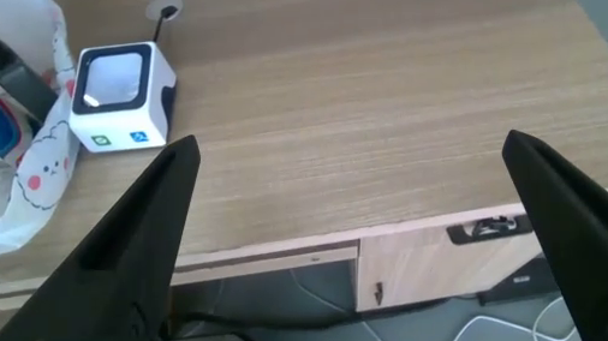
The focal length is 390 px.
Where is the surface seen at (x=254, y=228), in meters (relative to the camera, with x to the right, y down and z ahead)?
(-0.050, 0.059, 0.401)

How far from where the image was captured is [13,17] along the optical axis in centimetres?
48.1

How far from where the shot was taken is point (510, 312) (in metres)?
0.99

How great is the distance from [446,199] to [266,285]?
73.5 centimetres

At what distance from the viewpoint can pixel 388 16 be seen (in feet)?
1.75

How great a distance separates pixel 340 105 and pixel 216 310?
75.9cm

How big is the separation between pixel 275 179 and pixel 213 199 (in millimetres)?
69

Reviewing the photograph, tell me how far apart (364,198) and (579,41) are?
1.197 ft

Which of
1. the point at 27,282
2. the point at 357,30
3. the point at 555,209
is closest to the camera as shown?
the point at 555,209

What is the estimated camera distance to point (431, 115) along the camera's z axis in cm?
45.4

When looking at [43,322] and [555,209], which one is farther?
[555,209]

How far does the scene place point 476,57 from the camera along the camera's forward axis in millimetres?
491

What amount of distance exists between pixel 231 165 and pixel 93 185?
0.512 ft

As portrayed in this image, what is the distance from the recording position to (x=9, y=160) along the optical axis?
0.45 m

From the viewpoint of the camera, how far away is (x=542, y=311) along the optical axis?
38.86 inches

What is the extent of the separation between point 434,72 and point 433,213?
0.617 ft

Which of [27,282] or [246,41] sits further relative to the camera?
[246,41]

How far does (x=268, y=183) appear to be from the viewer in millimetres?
425

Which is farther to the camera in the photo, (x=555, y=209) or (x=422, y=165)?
(x=422, y=165)

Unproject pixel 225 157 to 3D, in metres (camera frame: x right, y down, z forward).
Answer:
(-0.088, -0.014, 0.444)

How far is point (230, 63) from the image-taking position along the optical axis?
0.51 m

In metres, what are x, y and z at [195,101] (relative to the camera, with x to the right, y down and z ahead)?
(-0.134, -0.085, 0.487)

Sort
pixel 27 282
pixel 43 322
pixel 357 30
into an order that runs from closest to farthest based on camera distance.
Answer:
pixel 43 322, pixel 27 282, pixel 357 30
